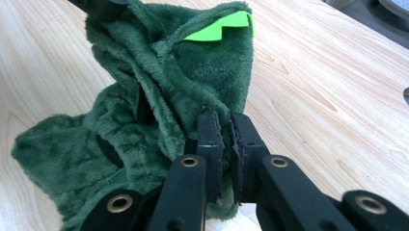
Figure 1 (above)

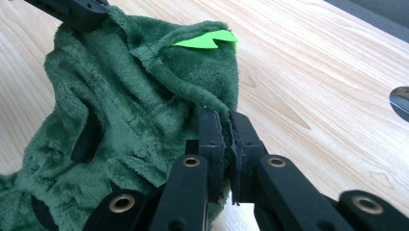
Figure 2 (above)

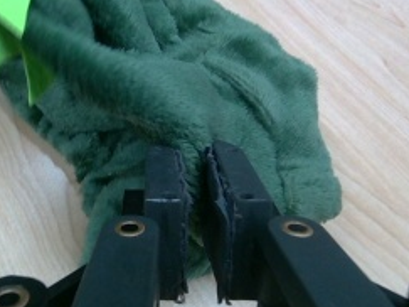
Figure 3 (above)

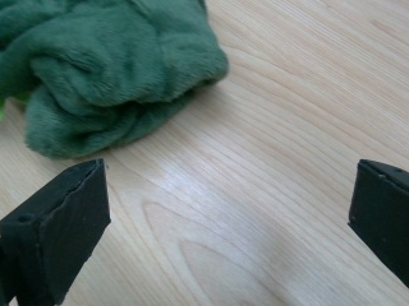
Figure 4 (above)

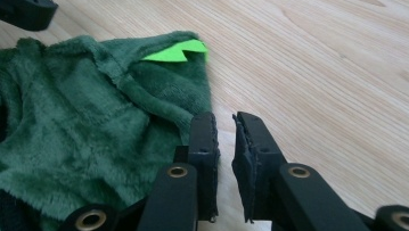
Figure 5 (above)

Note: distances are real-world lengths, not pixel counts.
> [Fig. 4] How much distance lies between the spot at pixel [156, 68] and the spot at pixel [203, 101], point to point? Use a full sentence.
The straight-line distance between the spot at pixel [156, 68] and the spot at pixel [203, 101] is 5.4 centimetres.
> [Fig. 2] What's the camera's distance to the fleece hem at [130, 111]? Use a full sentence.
Along the camera's viewing axis, the fleece hem at [130, 111] is 12.1 centimetres out.
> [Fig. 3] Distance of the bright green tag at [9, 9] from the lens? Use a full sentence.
Seen from the camera, the bright green tag at [9, 9] lies at a depth of 12.0 centimetres.
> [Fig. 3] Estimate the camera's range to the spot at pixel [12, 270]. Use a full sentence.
The photo places the spot at pixel [12, 270] at a depth of 14.3 centimetres.
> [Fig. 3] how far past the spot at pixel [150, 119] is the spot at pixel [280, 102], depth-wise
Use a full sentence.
The depth gap between the spot at pixel [150, 119] and the farther spot at pixel [280, 102] is 5.1 centimetres.
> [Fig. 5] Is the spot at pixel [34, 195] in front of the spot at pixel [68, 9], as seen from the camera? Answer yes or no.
Yes.
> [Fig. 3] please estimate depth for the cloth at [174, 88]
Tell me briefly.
The cloth at [174, 88] sits 10.5 centimetres from the camera.
